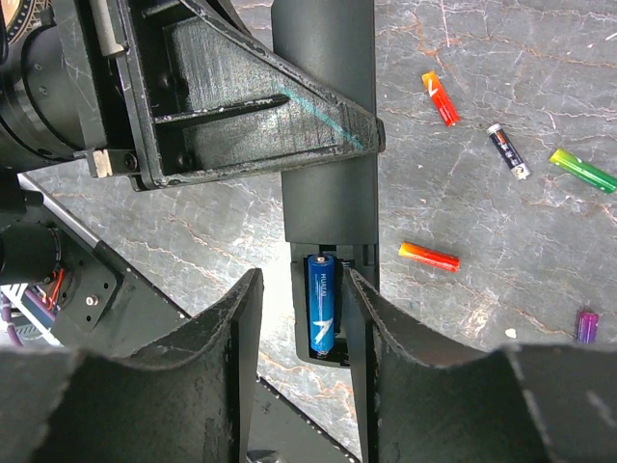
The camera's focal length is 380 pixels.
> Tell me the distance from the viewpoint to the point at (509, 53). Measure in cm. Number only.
26.8
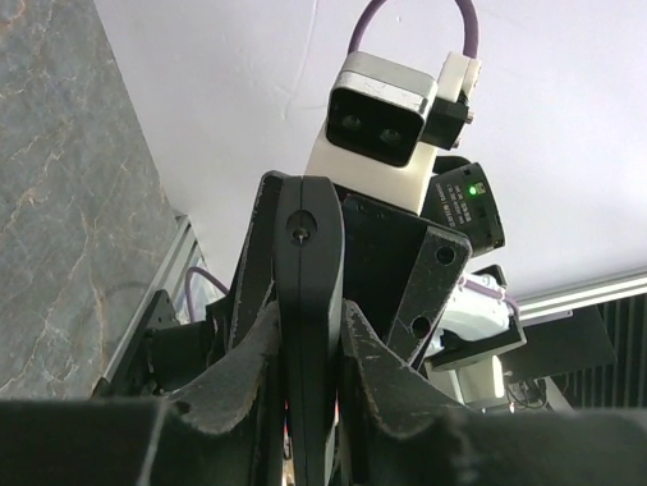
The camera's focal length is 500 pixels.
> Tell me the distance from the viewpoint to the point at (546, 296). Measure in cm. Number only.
85.6
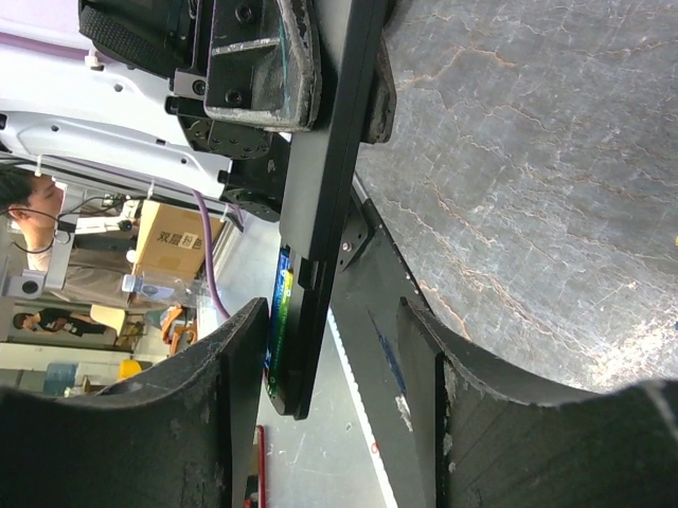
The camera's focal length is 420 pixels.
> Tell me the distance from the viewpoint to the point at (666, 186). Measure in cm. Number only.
22.0
